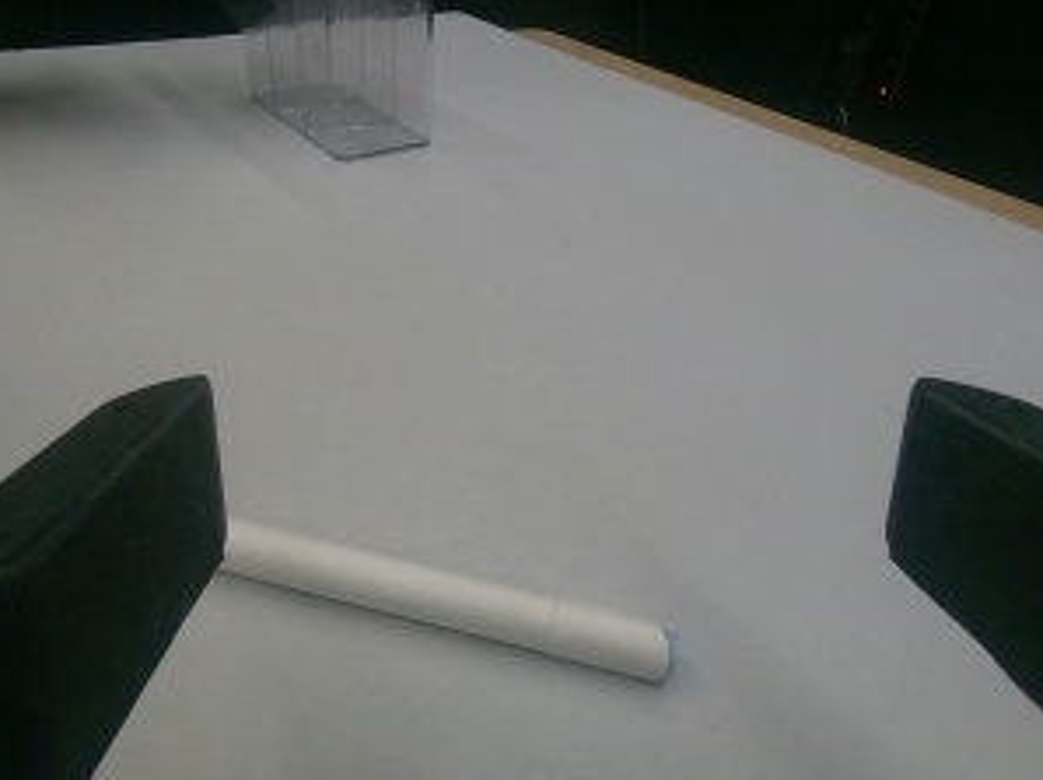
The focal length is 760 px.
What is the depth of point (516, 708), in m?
0.166
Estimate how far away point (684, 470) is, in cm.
23.2
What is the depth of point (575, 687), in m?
0.171
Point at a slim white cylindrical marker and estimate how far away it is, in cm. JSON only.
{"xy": [558, 627], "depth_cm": 17.1}
